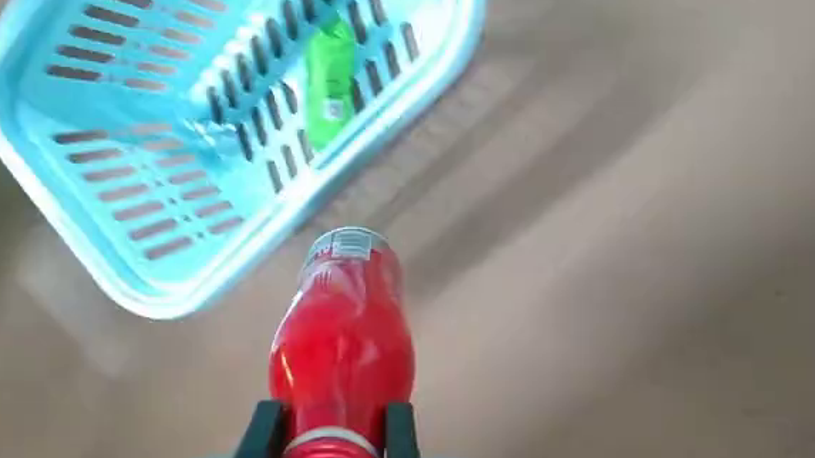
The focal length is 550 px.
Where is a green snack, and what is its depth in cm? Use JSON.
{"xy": [332, 46], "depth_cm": 43.1}
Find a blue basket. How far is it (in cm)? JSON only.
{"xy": [142, 61], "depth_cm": 46.6}
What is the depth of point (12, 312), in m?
0.679
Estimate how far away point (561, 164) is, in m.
0.441
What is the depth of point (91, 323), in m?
0.640
